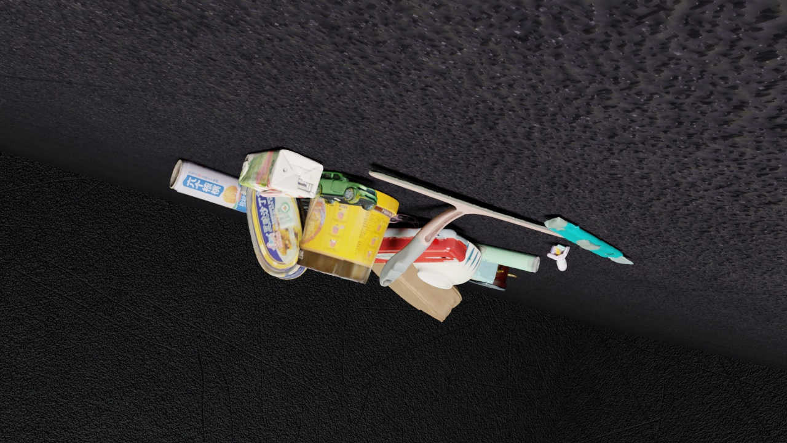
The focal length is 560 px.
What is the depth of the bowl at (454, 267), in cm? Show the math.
Endpoints: (467, 240), (430, 285)
Actual size ≈ 9.3 cm
Size in the image = √((467 − 430)² + (285 − 240)²) = 58 px
Distance = focal length × actual size ÷ size in the image = 560 × 9.3 ÷ 58 = 89.8 cm
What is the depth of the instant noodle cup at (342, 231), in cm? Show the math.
Endpoints: (378, 190), (352, 281)
Actual size ≈ 12.1 cm
Size in the image = √((378 − 352)² + (281 − 190)²) = 95 px
Distance = focal length × actual size ÷ size in the image = 560 × 12.1 ÷ 95 = 71.3 cm
